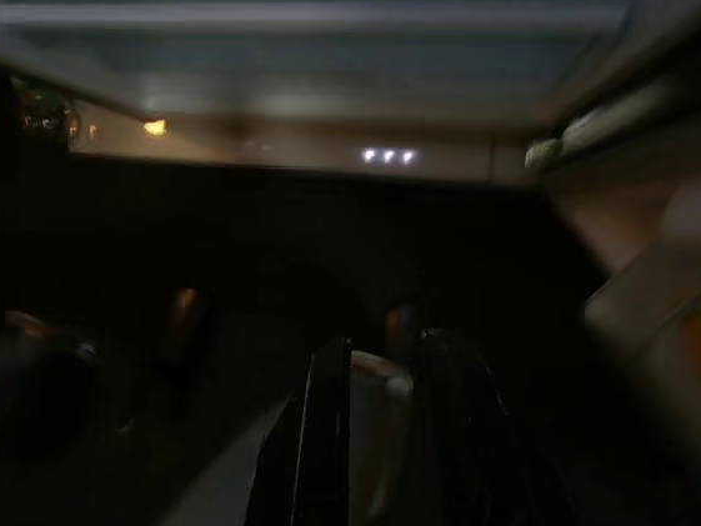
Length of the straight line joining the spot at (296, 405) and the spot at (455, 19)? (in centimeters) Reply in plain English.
approx 30.6 centimetres
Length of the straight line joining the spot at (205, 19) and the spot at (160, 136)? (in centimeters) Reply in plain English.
approx 38.8 centimetres
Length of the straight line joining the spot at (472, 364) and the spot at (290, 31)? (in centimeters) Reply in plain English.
approx 33.6 centimetres
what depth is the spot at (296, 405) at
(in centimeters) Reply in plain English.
I'd estimate 8.3 centimetres.
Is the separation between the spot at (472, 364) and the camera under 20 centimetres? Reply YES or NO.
YES
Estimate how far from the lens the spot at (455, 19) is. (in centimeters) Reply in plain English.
About 31.9 centimetres.
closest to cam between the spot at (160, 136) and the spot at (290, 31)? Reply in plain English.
The spot at (290, 31) is the nearer one.
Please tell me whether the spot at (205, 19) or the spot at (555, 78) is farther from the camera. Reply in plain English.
The spot at (555, 78) is further away.
